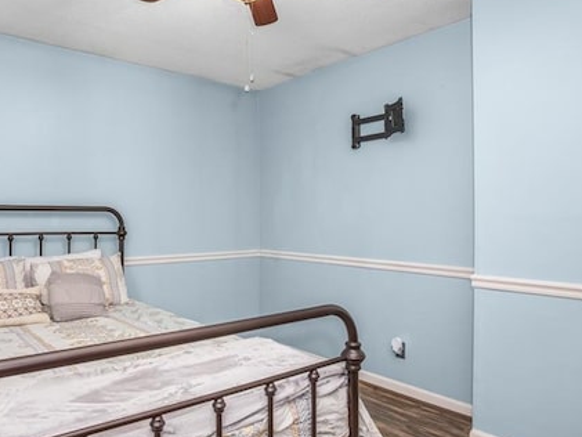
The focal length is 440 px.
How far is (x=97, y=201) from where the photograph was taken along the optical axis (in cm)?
330

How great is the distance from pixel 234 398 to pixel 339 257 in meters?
2.39

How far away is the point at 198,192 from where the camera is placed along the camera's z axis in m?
3.94

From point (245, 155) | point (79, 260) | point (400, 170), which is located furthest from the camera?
point (245, 155)

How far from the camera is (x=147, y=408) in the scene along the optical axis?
119 centimetres

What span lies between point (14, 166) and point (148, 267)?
128 centimetres

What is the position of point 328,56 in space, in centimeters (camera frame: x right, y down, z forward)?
(28, -127, 354)

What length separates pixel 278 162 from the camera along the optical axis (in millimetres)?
4218

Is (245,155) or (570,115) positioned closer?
(570,115)

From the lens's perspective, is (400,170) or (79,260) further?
(400,170)

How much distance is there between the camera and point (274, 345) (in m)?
1.89

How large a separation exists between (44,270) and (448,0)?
2.93 metres

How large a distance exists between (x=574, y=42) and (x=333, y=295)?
7.50ft

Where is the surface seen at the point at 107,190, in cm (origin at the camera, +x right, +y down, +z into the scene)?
(-147, -23, 336)

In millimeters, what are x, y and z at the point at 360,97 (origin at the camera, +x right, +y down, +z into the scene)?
(522, -942, 3557)

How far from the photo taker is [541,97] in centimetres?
237

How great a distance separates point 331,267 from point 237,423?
2476 millimetres

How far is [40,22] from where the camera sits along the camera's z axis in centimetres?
268

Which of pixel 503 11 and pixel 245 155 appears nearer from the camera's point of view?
pixel 503 11

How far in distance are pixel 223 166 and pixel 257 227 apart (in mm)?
716

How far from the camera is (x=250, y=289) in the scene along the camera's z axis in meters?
4.35

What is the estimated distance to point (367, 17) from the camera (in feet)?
9.44

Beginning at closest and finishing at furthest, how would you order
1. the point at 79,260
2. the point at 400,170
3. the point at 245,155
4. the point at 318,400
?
the point at 318,400 → the point at 79,260 → the point at 400,170 → the point at 245,155
